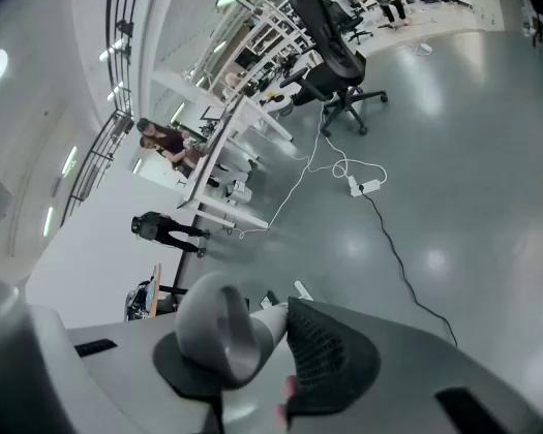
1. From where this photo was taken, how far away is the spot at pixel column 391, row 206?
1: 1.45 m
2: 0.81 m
2
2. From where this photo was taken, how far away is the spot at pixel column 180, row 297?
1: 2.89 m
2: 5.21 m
1
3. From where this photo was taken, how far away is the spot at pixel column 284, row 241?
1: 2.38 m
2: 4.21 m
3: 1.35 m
3
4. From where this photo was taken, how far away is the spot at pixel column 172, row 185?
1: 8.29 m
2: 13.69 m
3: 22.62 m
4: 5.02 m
4
